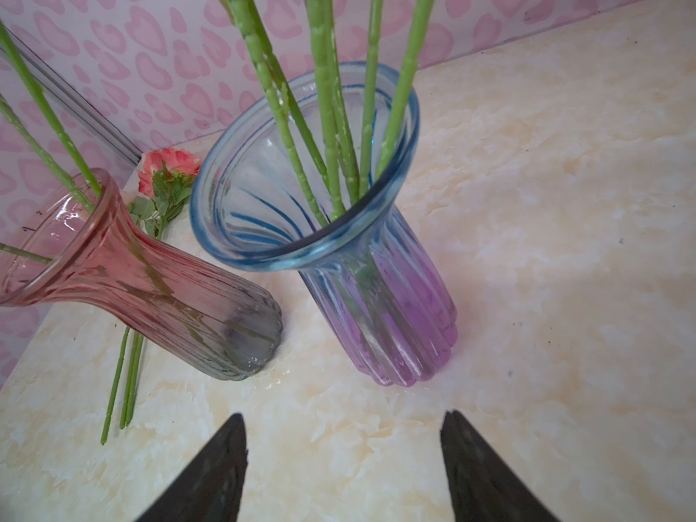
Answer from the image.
depth reading for the point at [59, 320] ... 52.9 centimetres
range to the point at [482, 141] ... 36.8 centimetres
the point at [318, 284] depth value ... 15.6 centimetres
lens-to-point at [518, 108] distance ... 37.2 centimetres
the point at [564, 279] depth estimate ... 26.2 centimetres
the point at [462, 505] depth value ... 8.1 centimetres
